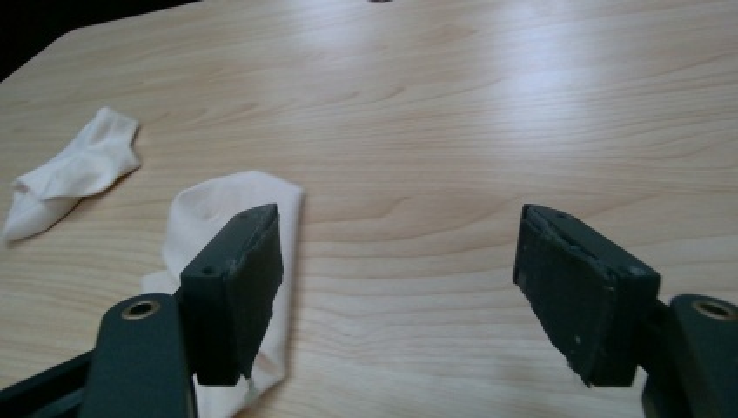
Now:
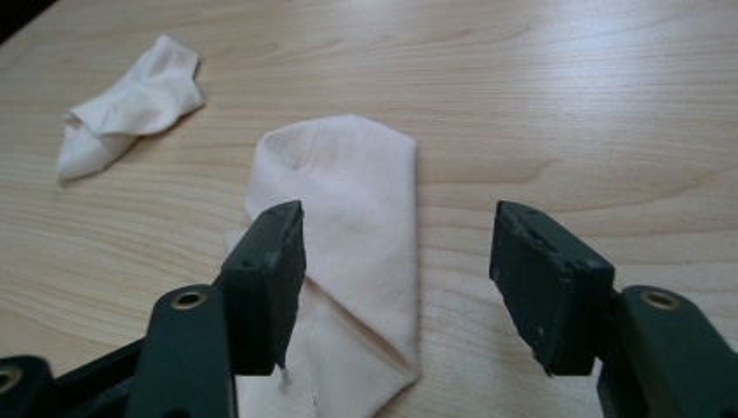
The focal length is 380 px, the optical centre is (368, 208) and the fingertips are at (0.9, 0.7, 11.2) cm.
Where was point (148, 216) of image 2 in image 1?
[85, 268]
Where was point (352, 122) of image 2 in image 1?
[253, 177]
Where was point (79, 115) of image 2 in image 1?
[25, 182]
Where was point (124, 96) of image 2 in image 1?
[67, 163]
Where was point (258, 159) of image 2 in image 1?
[173, 213]
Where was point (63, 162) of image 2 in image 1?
[10, 225]
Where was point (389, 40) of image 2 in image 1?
[295, 103]
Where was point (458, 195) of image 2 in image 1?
[331, 231]
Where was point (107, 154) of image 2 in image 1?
[50, 215]
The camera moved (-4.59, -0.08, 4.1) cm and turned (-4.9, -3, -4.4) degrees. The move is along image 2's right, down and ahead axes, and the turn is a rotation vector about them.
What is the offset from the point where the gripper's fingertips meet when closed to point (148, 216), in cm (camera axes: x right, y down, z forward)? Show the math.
In image 1: (85, 268)
Lens distortion: small
Without the rotation = (85, 268) rotated by (4.9, 3, 4.4) degrees = (114, 213)
Parallax in x = 114 - 148 = -34 px
Pixels from centre = 114 - 368 = -254 px
Depth = (focal length * move right - pixels from centre * move ahead) / parallax = (380 * (-4.59) - (-254) * 4.1) / (-34) = (-1744.2 - (-1041.4)) / (-34) = -702.8 / (-34) = 20.7 cm
Right of the camera = (x - centre x) * depth / focal length = (148 - 368) * 20.7 / 380 = -12.0 cm
Down from the camera = (y - centre y) * depth / focal length = (216 - 208) * 20.7 / 380 = 0.4 cm
Offset = (right, down, depth) - fingertips = (-12.0, 0.4, 20.7) - (0.9, 0.7, 11.2) = (-12.9, -0.3, 9.5) cm
Is that point where the fingertips would close? no
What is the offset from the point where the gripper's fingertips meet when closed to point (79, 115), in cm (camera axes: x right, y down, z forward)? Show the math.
In image 1: (25, 182)
Lens distortion: small
Without the rotation = (25, 182) rotated by (4.9, 3, 4.4) degrees = (60, 126)
Parallax in x = 60 - 79 = -19 px
Pixels from centre = 60 - 368 = -308 px
Depth = (focal length * move right - pixels from centre * move ahead) / parallax = (380 * (-4.59) - (-308) * 4.1) / (-19) = (-1744.2 - (-1262.8)) / (-19) = -481.4 / (-19) = 25.3 cm
Right of the camera: about -19.5 cm
Down from the camera: about -6.3 cm
Offset = (right, down, depth) - fingertips = (-19.5, -6.3, 25.3) - (0.9, 0.7, 11.2) = (-20.4, -7.0, 14.1) cm
Is that point where the fingertips would close? no
